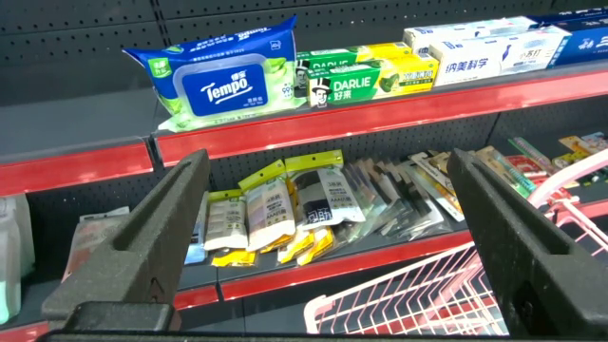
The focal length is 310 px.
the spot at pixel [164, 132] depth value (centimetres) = 39.7
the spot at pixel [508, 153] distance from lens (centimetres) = 99.8
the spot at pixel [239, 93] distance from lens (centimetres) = 37.4
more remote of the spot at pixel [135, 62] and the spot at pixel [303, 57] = spot at pixel [135, 62]
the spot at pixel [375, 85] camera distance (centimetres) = 42.3
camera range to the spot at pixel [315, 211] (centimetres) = 71.0
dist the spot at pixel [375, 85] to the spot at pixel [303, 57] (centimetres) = 10.8
